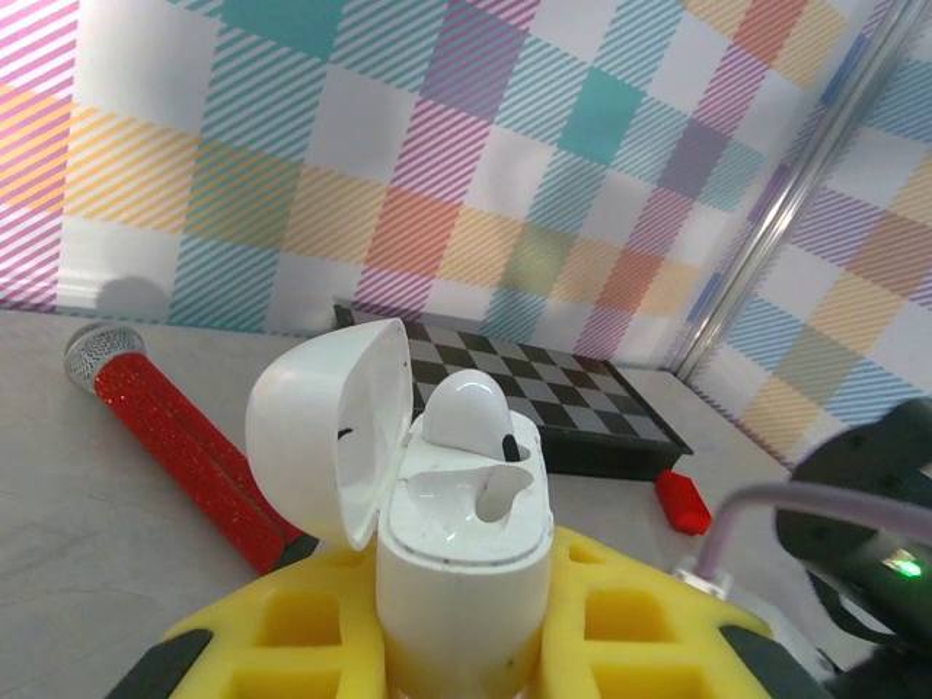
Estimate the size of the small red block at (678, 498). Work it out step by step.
Actual span ≈ 6.5 cm
Edge pixels: (664, 472), (698, 533)
Span in pixels = √((698 − 664)² + (533 − 472)²) = 70 px
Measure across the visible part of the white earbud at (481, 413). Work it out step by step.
Actual span ≈ 1.2 cm
Edge pixels: (428, 400), (512, 421)
Span in pixels = √((512 − 428)² + (421 − 400)²) = 87 px
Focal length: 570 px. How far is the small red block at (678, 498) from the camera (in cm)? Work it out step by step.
Distance from the camera = focal length × actual span / span in pixels = 570 × 6.5 / 70 = 52.9 cm
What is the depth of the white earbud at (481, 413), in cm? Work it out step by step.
Distance from the camera = focal length × actual span / span in pixels = 570 × 1.2 / 87 = 7.9 cm
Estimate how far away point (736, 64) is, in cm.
67.9
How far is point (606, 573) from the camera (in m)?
0.071
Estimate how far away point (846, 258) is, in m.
0.786
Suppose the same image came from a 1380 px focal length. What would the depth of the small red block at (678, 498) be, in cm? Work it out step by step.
Distance from the camera = focal length × actual span / span in pixels = 1380 × 6.5 / 70 = 128.1 cm
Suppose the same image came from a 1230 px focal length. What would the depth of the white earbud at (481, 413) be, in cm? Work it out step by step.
Distance from the camera = focal length × actual span / span in pixels = 1230 × 1.2 / 87 = 17.0 cm
